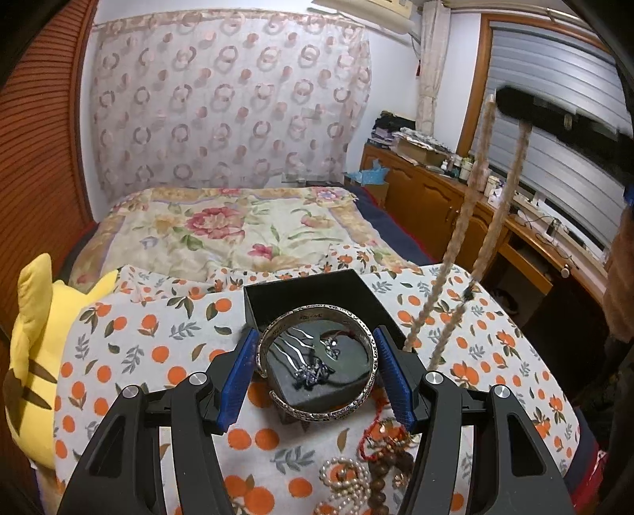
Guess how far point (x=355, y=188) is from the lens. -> ~148.3 centimeters
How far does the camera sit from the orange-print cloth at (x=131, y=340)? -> ~20.7 centimeters
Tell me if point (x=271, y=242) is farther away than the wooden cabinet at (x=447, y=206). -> no
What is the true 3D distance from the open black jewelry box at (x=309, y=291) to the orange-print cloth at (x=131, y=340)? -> ~21.7 centimeters
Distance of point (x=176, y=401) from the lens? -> ~6.0 centimeters
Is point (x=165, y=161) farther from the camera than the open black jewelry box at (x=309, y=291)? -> yes
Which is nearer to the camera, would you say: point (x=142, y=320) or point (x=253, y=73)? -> point (x=142, y=320)
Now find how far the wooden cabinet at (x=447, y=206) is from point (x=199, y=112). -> ~187.2 centimeters
